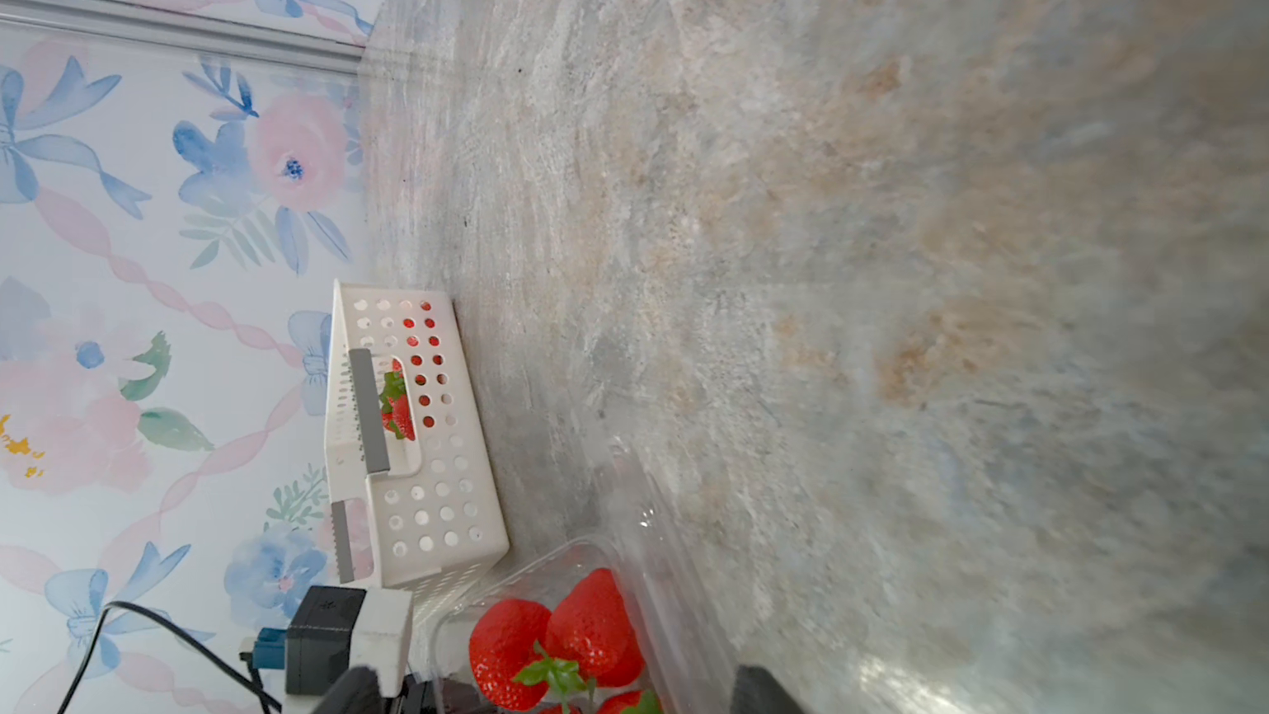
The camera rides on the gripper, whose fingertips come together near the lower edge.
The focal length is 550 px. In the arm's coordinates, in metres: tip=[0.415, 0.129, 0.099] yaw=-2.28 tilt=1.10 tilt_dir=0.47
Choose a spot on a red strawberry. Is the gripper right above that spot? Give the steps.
Red strawberry: pixel (592, 636)
Going straight down, the gripper lands at: (889, 579)
Offset right in the image ≈ -0.098 m
Offset up in the image ≈ -0.056 m
Image right, in the arm's axes = (cos(yaw), sin(yaw)) = (cos(-2.28), sin(-2.28)) = (-0.651, -0.759)
Image up, in the arm's axes = (-sin(yaw), cos(yaw)) = (0.759, -0.651)
Move = offset right × image right + offset up × image up = -0.098 × (-0.651, -0.759) + (-0.056) × (0.759, -0.651) = (0.021, 0.111) m
Goal = tip + move = (0.415, 0.129) + (0.021, 0.111) = (0.436, 0.240) m
Length of the move = √(0.021² + 0.111²) = 0.113 m
Lined up (within 0.02 m)? 0.113 ≥ 0.02, so no
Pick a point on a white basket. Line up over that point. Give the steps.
White basket: pixel (438, 530)
Going straight down, the gripper lands at: (889, 579)
Offset right in the image ≈ -0.249 m
Offset up in the image ≈ -0.063 m (measured in the arm's xy plane; from this camera angle, the point appears above the landing spot)
Image right, in the arm's axes = (cos(yaw), sin(yaw)) = (cos(-2.28), sin(-2.28)) = (-0.651, -0.759)
Image up, in the arm's axes = (-sin(yaw), cos(yaw)) = (0.759, -0.651)
Move = offset right × image right + offset up × image up = -0.249 × (-0.651, -0.759) + (-0.063) × (0.759, -0.651) = (0.114, 0.230) m
Goal = tip + move = (0.415, 0.129) + (0.114, 0.230) = (0.529, 0.359) m
Length of the move = √(0.114² + 0.230²) = 0.257 m
Lined up before moving (within 0.02 m)? 0.257 ≥ 0.02, so no
